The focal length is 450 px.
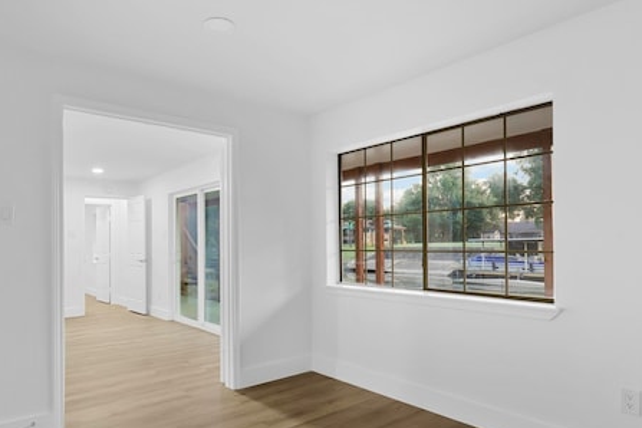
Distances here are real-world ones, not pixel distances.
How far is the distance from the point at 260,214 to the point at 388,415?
75.4 inches

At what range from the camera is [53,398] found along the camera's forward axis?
266 centimetres

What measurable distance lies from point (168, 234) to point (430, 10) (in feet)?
18.3

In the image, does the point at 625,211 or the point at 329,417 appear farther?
the point at 329,417

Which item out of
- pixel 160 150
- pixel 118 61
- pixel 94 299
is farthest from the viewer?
pixel 94 299

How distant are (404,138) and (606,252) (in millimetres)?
1713

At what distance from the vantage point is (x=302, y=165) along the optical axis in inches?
169

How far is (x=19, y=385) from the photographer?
255 centimetres

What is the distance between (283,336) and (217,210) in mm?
2689

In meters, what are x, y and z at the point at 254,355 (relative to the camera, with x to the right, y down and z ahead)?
(-0.58, 1.24, 3.80)

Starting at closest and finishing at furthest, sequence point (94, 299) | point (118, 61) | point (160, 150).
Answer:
point (118, 61) → point (160, 150) → point (94, 299)

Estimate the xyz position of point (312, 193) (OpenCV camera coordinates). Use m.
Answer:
(-0.10, -0.19, 4.32)

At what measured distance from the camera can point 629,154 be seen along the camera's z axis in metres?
2.52

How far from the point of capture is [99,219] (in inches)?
395

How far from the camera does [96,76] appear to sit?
304cm

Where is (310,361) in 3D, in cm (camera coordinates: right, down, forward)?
(-11, 142, 422)

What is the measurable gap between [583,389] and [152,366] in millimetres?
3566

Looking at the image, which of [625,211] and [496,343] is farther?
[496,343]

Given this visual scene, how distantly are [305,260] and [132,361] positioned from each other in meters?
2.11

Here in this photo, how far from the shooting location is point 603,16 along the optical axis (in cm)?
262

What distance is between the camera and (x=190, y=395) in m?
3.45

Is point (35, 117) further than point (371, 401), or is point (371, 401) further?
point (371, 401)

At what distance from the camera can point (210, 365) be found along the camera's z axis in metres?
4.33
